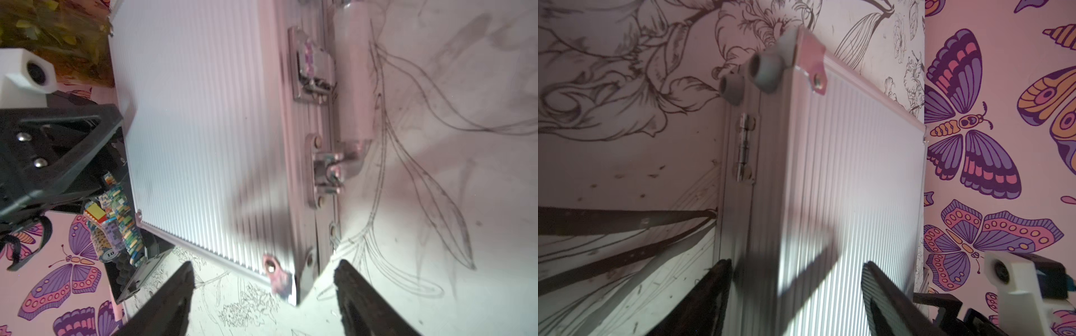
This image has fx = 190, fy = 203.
* **fingertip-to-latch seen at column 313, row 70 distance:** 4 inches
